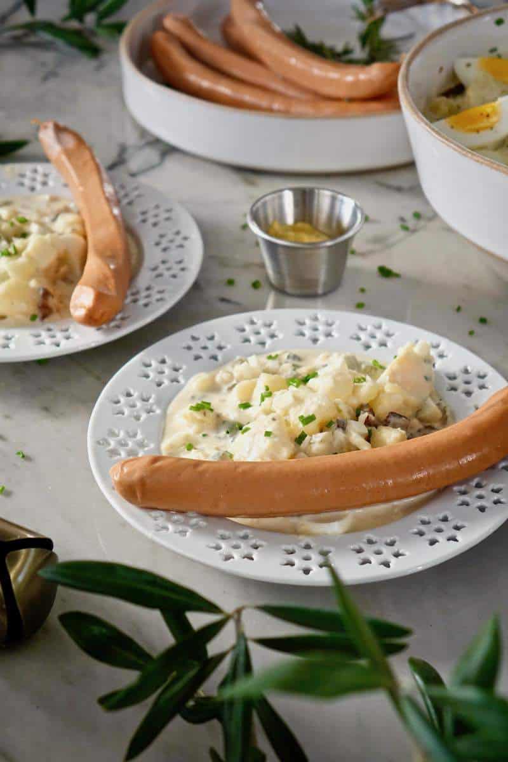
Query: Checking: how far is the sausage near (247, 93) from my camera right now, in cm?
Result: Close to 86.5 cm.
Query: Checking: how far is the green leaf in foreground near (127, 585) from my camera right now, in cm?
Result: Close to 49.6 cm.
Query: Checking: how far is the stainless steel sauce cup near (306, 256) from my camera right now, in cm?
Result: Close to 72.6 cm.
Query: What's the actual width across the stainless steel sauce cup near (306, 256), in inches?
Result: That'd be about 2.2 in.
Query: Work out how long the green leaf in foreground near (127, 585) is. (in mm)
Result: I'd put the green leaf in foreground near (127, 585) at 63 mm.
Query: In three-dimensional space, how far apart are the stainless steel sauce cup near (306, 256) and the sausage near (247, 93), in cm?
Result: They're about 18.1 cm apart.
